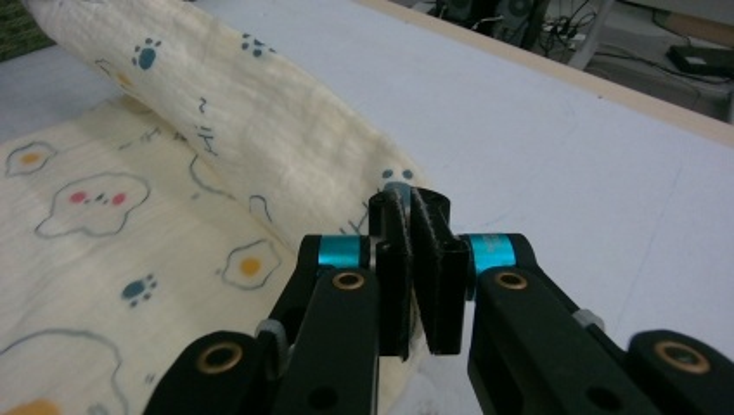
**Could you work out the distance between the point at (113,388) and the point at (87,319)?
A) 2.4 cm
B) 3.8 cm**
B) 3.8 cm

**Compute the norm of the vector from the point at (37,206) to the point at (622,151).
A) 37.0 cm
B) 58.9 cm**
A) 37.0 cm

**At what distance from the camera does the point at (45,320) appear?
A) 16.8 cm
B) 2.1 cm
C) 4.2 cm
D) 8.4 cm**
A) 16.8 cm

